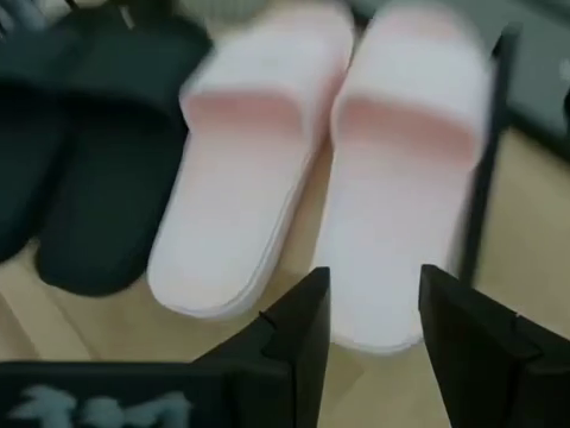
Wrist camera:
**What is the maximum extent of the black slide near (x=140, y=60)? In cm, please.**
19.4 cm.

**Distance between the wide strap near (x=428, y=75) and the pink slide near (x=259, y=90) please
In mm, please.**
103 mm.

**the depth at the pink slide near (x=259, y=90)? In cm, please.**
23.4 cm.

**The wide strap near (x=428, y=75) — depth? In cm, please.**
23.3 cm.

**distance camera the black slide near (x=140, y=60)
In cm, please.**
26.1 cm.

